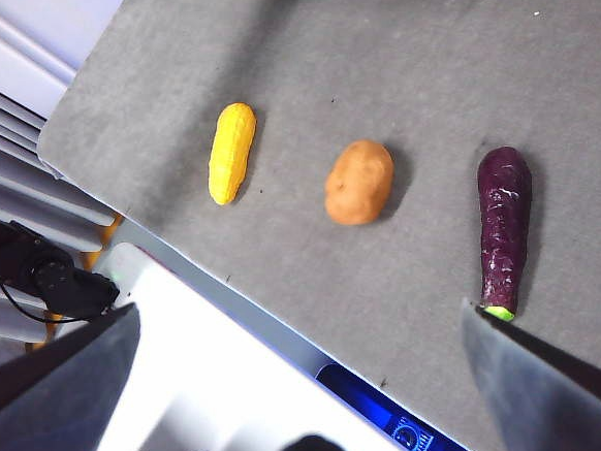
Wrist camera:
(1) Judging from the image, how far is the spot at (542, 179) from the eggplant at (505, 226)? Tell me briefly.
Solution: It comes to 7 cm.
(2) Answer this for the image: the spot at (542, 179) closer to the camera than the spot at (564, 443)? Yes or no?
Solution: no
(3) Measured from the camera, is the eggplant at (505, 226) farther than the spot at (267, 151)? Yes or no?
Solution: no
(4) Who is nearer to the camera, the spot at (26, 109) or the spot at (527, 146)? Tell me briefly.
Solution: The spot at (527, 146) sits closer.
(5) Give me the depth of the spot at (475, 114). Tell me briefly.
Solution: The spot at (475, 114) sits about 47 cm away.
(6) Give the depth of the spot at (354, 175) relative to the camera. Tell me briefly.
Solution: 45 cm from the camera.
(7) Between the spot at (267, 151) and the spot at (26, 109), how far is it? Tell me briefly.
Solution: They're about 117 cm apart.
